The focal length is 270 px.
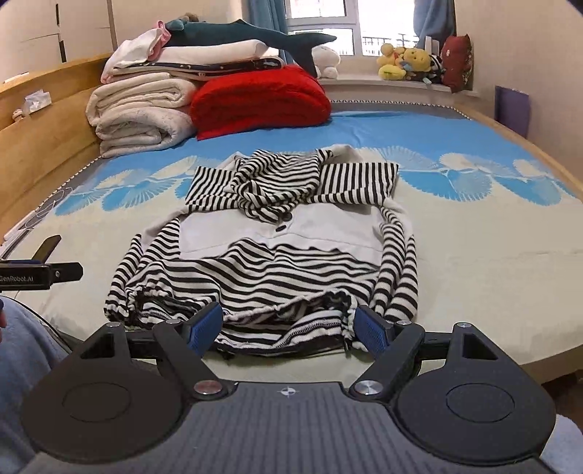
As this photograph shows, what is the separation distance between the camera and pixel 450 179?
59.8 centimetres

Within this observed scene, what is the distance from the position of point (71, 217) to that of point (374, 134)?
1.10m

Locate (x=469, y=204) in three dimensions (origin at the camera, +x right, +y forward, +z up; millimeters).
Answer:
(399, 505, 92)

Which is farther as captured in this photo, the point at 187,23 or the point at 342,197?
the point at 187,23

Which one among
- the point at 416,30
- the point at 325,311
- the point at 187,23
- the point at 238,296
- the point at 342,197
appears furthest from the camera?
the point at 416,30

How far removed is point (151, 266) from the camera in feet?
1.17

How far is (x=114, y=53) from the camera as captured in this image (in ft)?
3.23

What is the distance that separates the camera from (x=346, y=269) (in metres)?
0.38

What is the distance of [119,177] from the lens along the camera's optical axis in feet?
2.90

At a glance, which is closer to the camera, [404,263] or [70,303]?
[404,263]

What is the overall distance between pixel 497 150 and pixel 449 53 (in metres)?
0.93

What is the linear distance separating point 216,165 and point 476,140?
0.99 meters

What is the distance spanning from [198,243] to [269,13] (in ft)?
6.76

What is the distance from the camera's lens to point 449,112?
1.22 metres

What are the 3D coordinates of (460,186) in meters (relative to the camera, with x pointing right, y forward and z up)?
(0.420, 0.569, 0.146)

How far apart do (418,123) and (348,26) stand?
154.9 cm

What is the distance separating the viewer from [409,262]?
327 millimetres

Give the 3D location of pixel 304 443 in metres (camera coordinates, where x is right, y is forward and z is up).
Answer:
(0.003, 0.041, -0.037)

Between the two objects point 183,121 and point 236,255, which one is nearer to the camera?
point 236,255

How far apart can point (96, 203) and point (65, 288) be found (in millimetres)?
413

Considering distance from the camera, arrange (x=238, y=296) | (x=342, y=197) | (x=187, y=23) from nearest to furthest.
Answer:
1. (x=238, y=296)
2. (x=342, y=197)
3. (x=187, y=23)

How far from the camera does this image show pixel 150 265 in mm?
360

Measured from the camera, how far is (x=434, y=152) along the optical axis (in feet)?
2.45
